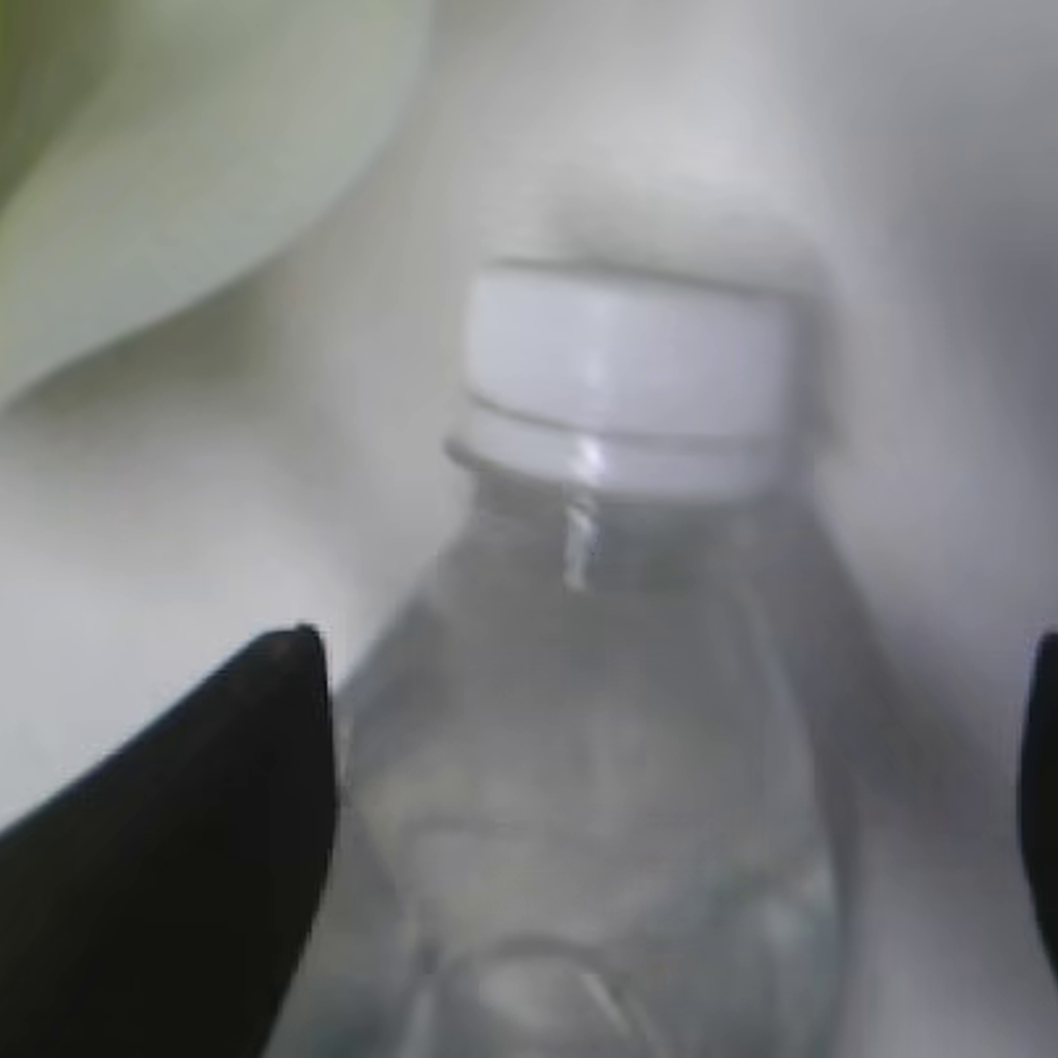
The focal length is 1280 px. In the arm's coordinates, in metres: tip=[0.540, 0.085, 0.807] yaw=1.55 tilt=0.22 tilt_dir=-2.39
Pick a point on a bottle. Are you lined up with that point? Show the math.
Bottle: pixel (585, 860)
Where the gripper would land: (706, 652)
Gap right in the image ≈ -0.012 m
Gap up in the image ≈ -0.021 m
Image right, in the arm's axes = (cos(yaw), sin(yaw)) = (cos(1.55), sin(1.55)) = (0.021, 1.000)
Image up, in the arm's axes = (-sin(yaw), cos(yaw)) = (-1.000, 0.021)
Move = gap right × image right + gap up × image up = -0.012 × (0.021, 1.000) + (-0.021) × (-1.000, 0.021) = (0.021, -0.012) m
New position = tip + move = (0.540, 0.085) + (0.021, -0.012) = (0.561, 0.073) m
Distance to move = √(0.021² + (-0.012)²) = 0.024 m
Lined up (within 0.02 m)? 0.024 ≥ 0.02, so no
